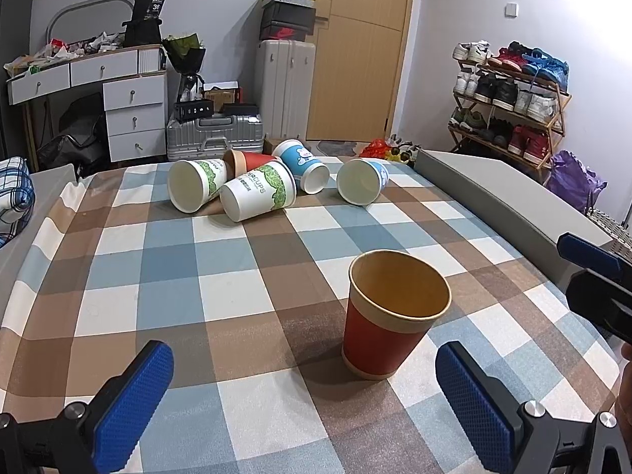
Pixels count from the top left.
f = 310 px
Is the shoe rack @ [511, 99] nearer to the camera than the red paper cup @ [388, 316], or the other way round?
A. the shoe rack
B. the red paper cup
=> B
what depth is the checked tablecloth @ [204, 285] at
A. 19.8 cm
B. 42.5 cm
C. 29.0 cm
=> C
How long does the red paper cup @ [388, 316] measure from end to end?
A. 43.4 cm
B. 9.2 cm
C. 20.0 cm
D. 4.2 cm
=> B
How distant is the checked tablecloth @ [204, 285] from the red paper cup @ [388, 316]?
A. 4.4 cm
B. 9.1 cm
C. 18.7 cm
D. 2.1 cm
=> C
